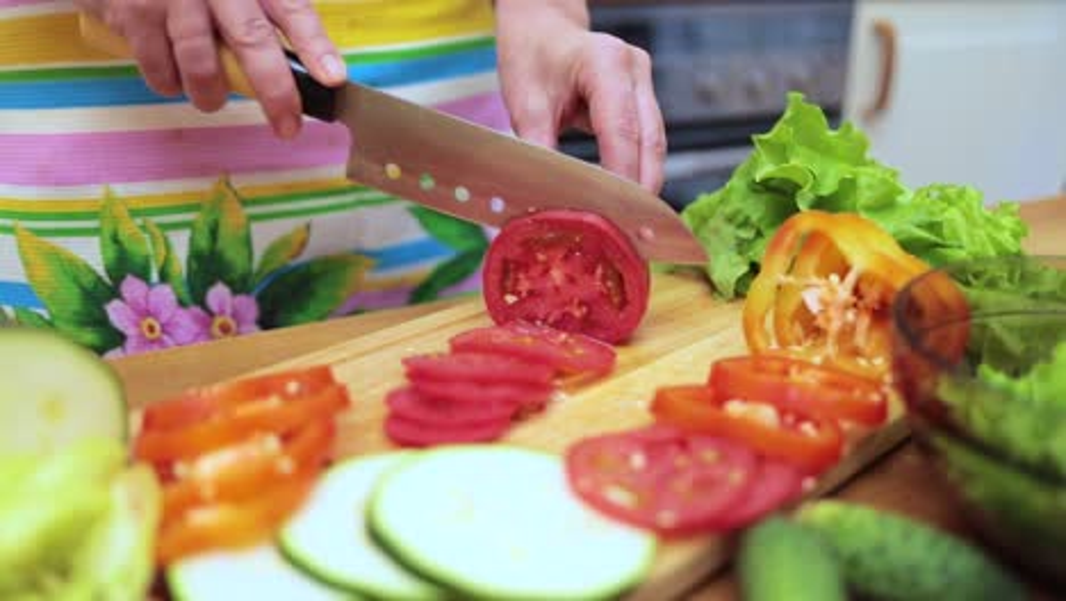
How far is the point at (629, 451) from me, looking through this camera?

62.5 cm

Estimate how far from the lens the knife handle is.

73.8 cm

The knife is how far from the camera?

77.1 cm

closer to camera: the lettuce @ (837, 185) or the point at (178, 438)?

the point at (178, 438)

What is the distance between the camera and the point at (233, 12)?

71.9 cm

